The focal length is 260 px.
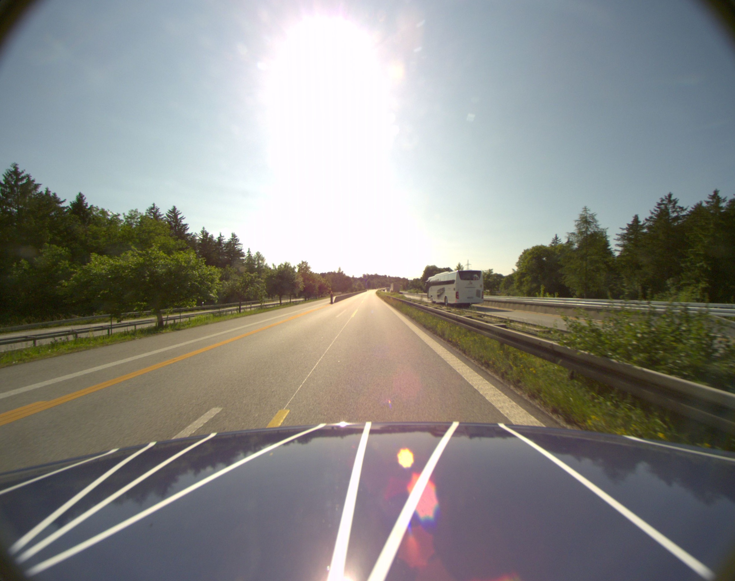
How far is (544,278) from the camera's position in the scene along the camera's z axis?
66735 mm

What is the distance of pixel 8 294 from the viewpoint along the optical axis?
96.7 ft

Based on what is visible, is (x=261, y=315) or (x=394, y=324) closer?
(x=394, y=324)

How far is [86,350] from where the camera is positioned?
7.93 m

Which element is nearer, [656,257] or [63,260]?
[63,260]

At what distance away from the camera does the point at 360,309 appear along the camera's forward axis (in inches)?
886

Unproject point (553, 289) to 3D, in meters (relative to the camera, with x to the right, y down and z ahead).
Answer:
(48.63, -0.97, 67.97)

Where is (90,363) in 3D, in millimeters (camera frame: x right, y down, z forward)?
(-7017, 1767, 6501)

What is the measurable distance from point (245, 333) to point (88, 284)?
855cm

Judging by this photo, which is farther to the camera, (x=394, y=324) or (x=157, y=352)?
(x=394, y=324)

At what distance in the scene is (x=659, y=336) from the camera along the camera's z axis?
9.71 metres

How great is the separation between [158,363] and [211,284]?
11118mm

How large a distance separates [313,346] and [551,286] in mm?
77335

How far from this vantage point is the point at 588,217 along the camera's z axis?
24753 millimetres

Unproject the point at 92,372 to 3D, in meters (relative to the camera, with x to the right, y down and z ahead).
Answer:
(-6.13, 1.75, 5.72)

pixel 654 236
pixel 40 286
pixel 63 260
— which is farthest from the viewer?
pixel 654 236

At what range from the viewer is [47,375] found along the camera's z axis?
18.1 feet

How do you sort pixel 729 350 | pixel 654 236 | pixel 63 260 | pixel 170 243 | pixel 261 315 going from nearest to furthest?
pixel 729 350 < pixel 261 315 < pixel 63 260 < pixel 170 243 < pixel 654 236

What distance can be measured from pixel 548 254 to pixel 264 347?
3025 inches

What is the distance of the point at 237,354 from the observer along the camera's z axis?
7097mm

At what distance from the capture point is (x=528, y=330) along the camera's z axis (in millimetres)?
11798

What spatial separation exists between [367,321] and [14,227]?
50.1 metres

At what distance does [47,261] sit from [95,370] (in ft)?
115
